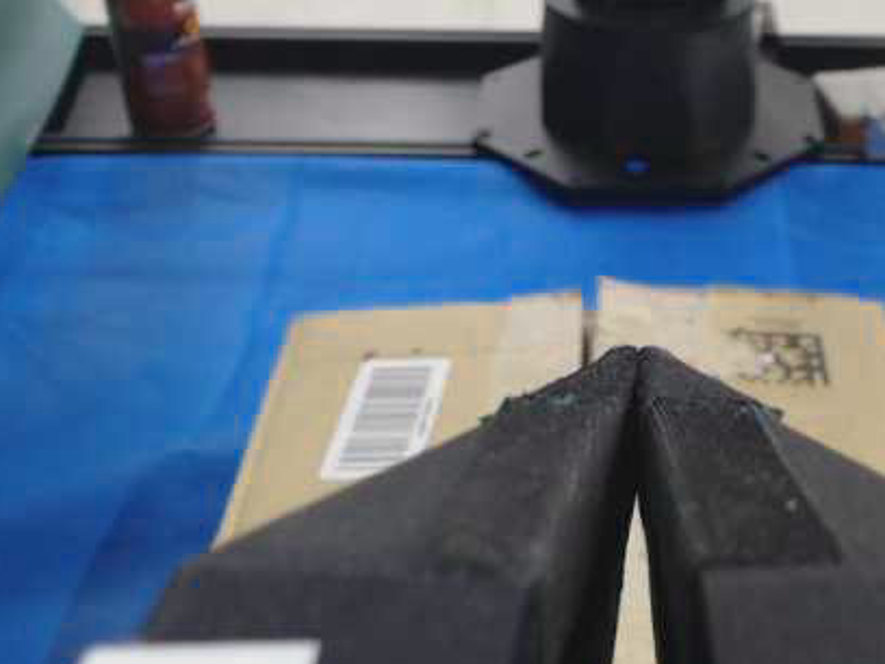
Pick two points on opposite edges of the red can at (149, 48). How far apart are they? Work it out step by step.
Real size ≈ 5.5 cm
Edges: (113, 56), (200, 39)
Size in pixels = √((200 - 113)² + (56 - 39)²) = 89 px
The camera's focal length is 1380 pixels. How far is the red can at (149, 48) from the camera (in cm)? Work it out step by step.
Distance = focal length × real size / size in pixels = 1380 × 5.5 / 89 = 85.3 cm
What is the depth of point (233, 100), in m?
0.931
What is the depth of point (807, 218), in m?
0.750
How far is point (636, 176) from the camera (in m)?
0.768
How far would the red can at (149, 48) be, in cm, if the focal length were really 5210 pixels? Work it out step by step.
Distance = focal length × real size / size in pixels = 5210 × 5.5 / 89 = 322.0 cm
